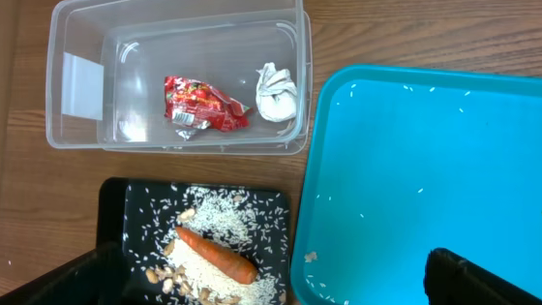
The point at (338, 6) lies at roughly 39.8 centimeters from the camera.
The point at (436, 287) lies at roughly 8.9 centimeters from the camera.
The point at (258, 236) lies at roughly 40.9 centimeters from the camera.
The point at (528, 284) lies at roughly 32.3 centimeters from the camera.
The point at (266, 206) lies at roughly 40.8 centimeters from the camera.
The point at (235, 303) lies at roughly 41.0 centimeters from the camera.
